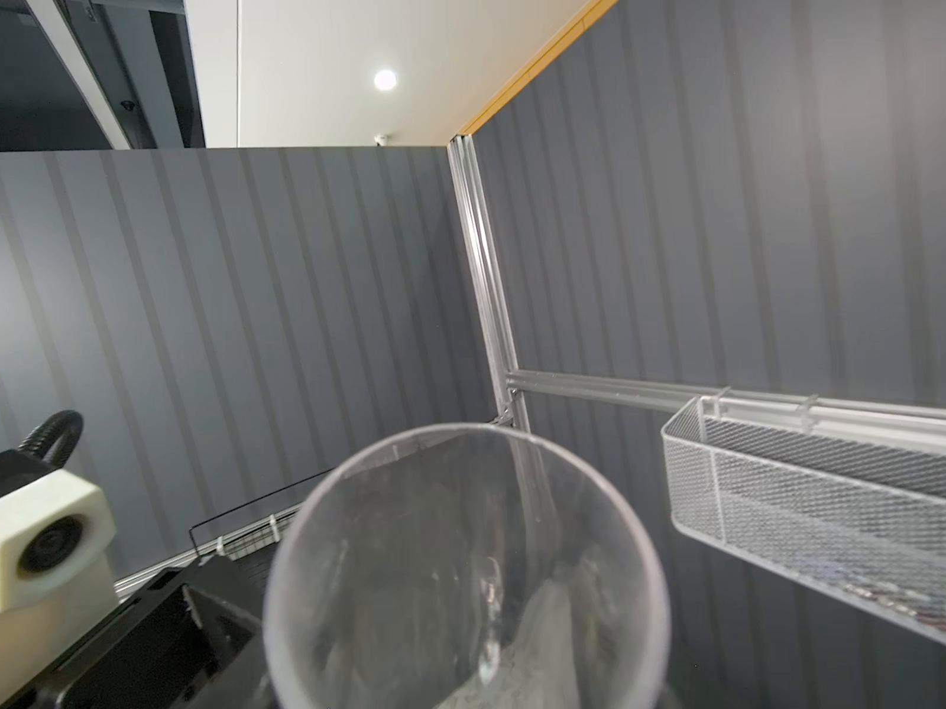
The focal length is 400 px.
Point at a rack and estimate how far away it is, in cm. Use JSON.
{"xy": [910, 525], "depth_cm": 29.7}
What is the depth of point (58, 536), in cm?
14.4
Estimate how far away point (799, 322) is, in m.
0.414
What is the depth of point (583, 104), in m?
0.571
